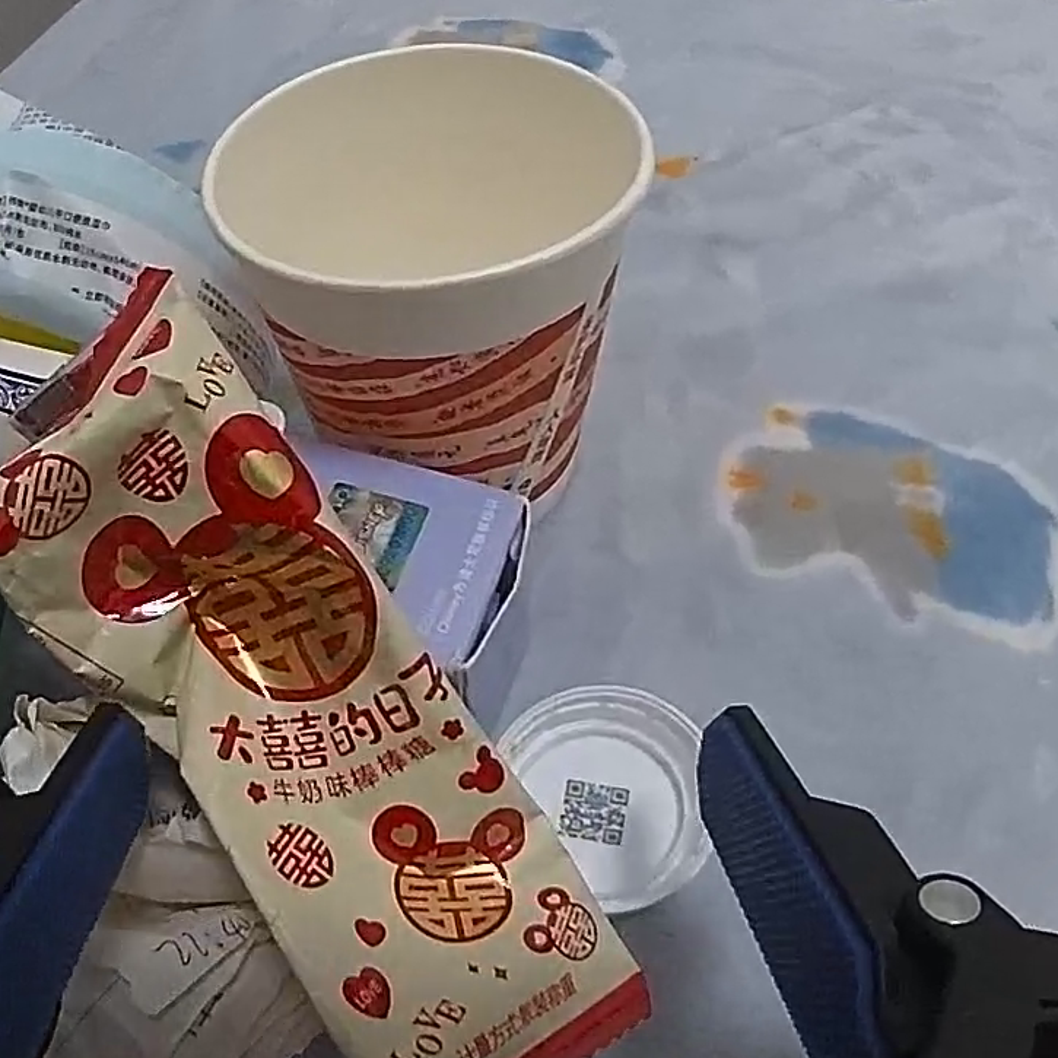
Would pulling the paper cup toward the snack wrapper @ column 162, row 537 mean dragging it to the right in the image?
No.
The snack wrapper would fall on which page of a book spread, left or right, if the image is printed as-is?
Left.
